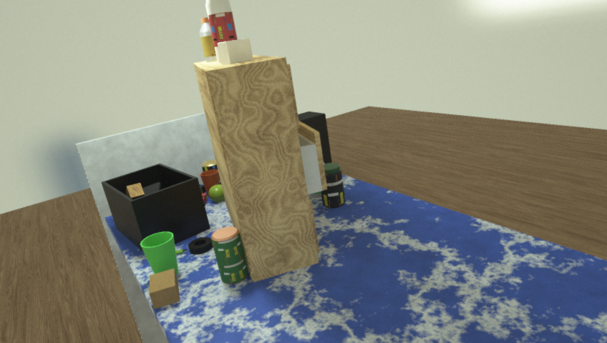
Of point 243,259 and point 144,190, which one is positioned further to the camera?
point 144,190

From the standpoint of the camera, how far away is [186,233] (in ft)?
4.103

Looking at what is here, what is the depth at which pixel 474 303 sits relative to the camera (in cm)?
79.6

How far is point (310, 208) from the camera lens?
0.992m

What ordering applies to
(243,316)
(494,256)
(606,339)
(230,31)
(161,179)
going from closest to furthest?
1. (606,339)
2. (243,316)
3. (494,256)
4. (230,31)
5. (161,179)

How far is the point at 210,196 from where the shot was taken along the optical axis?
1479mm

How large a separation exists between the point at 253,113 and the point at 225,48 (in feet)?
0.582

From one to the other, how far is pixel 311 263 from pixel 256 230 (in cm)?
16.5

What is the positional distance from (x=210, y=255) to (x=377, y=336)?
0.549 meters

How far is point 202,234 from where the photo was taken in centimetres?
127.0

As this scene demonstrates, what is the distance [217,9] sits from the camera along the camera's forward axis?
100.0cm

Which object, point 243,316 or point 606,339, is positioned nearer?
point 606,339

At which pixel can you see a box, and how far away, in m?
[235, 51], 0.933 m

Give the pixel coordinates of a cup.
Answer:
[210, 179]

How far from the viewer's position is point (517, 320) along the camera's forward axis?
737mm

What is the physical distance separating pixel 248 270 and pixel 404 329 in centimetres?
40.8

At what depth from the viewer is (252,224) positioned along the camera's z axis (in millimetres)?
938

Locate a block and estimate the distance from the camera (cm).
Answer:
(134,191), 129.1 cm

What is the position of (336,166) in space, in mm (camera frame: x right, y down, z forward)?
(101, -14, 1274)

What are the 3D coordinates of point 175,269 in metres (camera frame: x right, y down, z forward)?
(-0.324, 0.248, 1.063)
